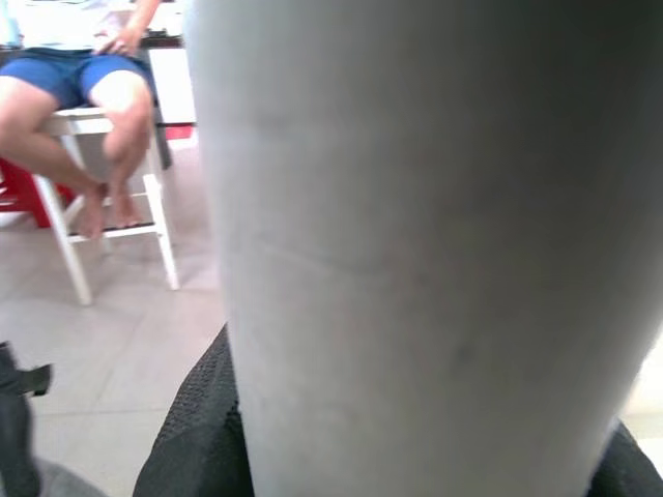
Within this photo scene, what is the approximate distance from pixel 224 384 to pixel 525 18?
63 millimetres

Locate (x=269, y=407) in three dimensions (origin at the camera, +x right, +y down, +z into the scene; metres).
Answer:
(-0.009, 0.024, 0.062)

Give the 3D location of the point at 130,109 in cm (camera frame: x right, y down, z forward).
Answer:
(-56.5, -37.9, 115.6)

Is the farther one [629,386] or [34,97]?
[34,97]

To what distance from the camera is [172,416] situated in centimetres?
6.5

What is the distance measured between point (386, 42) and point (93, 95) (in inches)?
55.02

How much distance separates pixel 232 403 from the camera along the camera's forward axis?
0.066 metres

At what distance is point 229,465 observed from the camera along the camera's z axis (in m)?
0.063

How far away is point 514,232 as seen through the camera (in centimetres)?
4.7

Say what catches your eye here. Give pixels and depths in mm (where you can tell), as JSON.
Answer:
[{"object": "person", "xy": [84, 72], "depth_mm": 1196}, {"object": "white stool", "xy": [130, 230]}]

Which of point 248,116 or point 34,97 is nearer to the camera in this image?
point 248,116

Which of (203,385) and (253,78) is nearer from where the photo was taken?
(253,78)

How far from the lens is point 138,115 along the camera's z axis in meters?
1.169

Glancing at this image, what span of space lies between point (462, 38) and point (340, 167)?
1.7 centimetres

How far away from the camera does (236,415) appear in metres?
0.066

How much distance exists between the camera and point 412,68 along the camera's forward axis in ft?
0.137

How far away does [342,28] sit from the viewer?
4.2 centimetres

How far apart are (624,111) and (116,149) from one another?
135.4 centimetres
